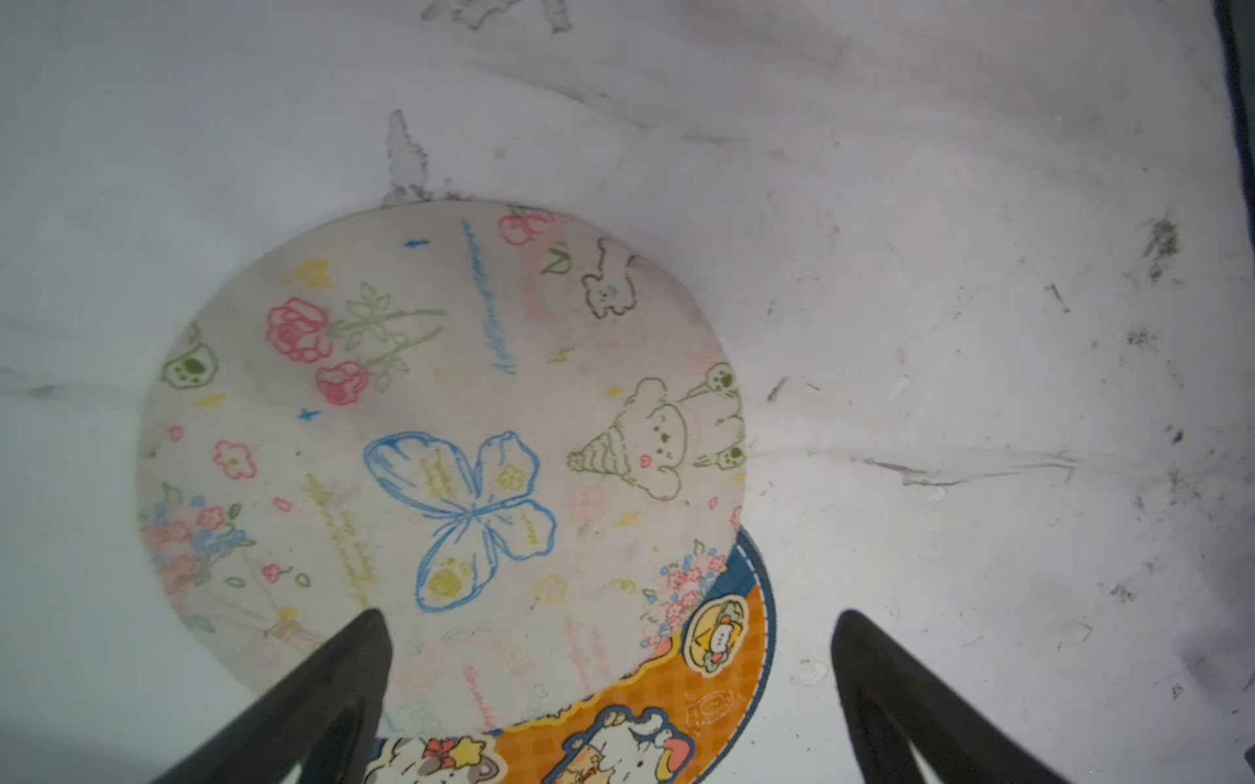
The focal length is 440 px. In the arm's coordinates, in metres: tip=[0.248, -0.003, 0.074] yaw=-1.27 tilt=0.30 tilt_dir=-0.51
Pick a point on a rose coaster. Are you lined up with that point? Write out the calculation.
Rose coaster: at (442, 434)
Where the gripper would land: (584, 503)
Offset right in the image: about -0.042 m
Offset up in the image: about 0.027 m
Image right, in the arm's axes = (cos(yaw), sin(yaw)) = (cos(-1.27), sin(-1.27)) = (0.296, -0.955)
Image up, in the arm's axes = (-sin(yaw), cos(yaw)) = (0.955, 0.296)
Move = offset right * image right + offset up * image up = -0.042 * (0.296, -0.955) + 0.027 * (0.955, 0.296) = (0.013, 0.048) m
New position = tip + move = (0.248, -0.003) + (0.013, 0.048) = (0.261, 0.045) m
Distance to move = sqrt(0.013^2 + 0.048^2) = 0.050 m
Lined up (within 0.02 m)? 0.050 >= 0.02, so no
